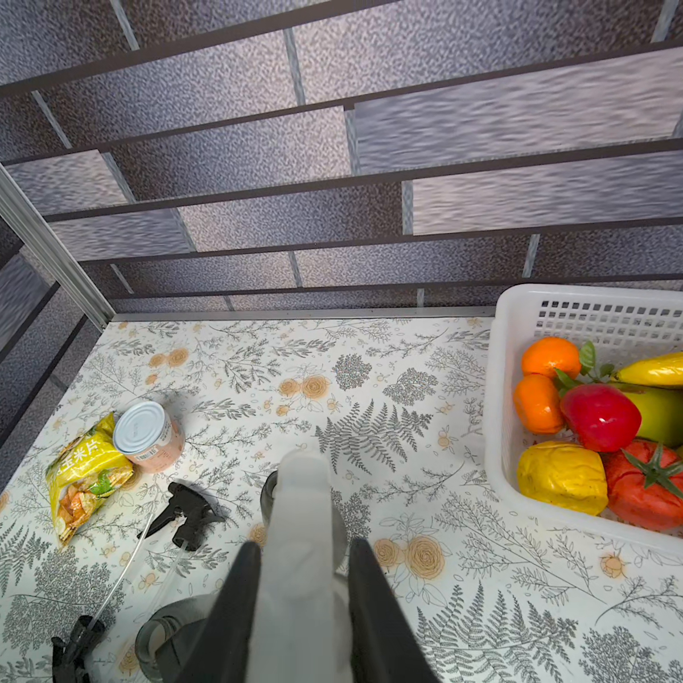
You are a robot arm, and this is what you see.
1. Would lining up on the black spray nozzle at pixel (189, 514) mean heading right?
No
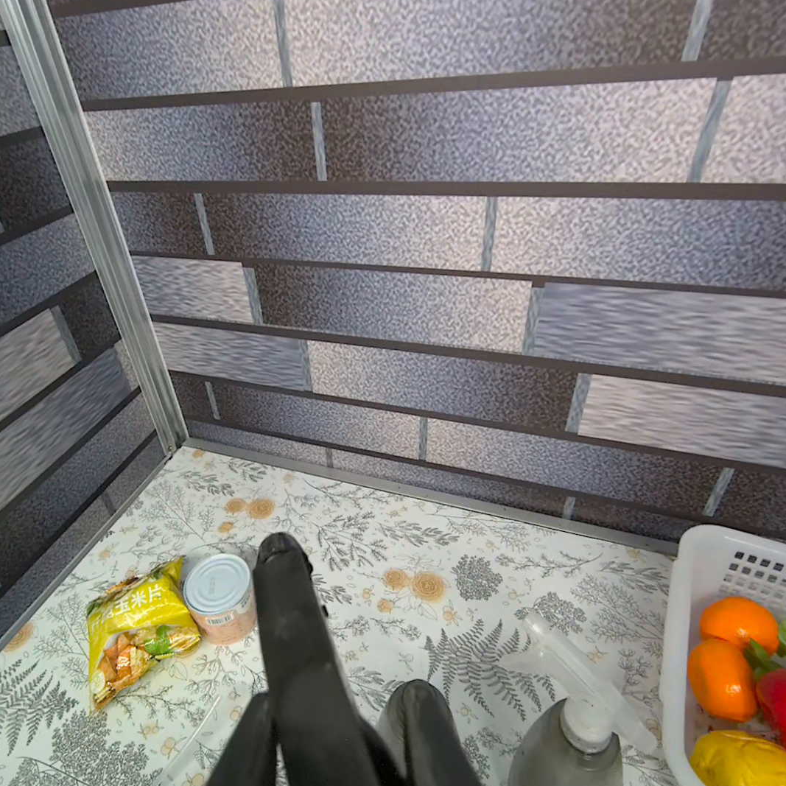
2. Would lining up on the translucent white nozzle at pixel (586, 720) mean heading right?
Yes
